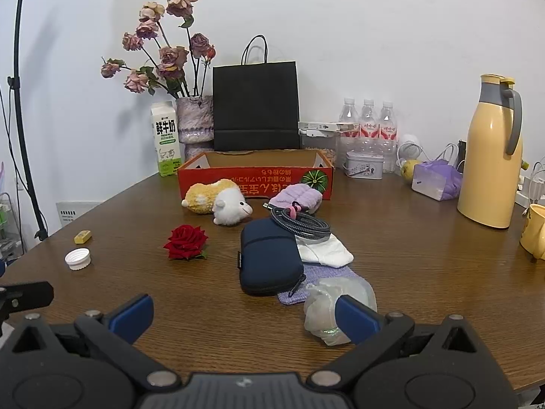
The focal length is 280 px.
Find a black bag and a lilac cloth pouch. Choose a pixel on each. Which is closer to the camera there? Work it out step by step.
Black bag: at (255, 99), depth ~ 73.4 cm
Lilac cloth pouch: at (310, 197), depth ~ 47.2 cm
Compare the depths: 47.2 < 73.4
Closer: lilac cloth pouch
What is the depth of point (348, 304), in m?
0.114
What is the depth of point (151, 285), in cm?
32.6
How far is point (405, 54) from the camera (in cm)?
64.4
